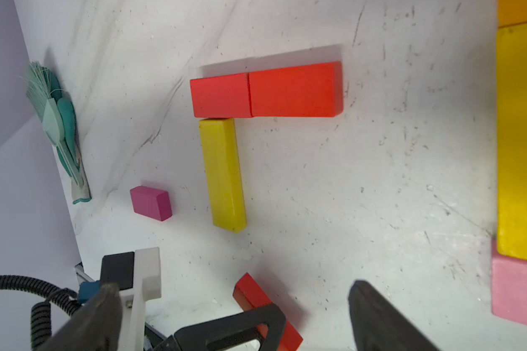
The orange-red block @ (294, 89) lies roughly 0.116 m from the fingertips.
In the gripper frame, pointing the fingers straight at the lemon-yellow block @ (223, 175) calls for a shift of 0.009 m left and 0.040 m down.
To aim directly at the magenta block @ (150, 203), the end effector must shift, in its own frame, down.
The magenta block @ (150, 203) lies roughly 0.243 m from the fingertips.
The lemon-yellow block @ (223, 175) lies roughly 0.137 m from the fingertips.
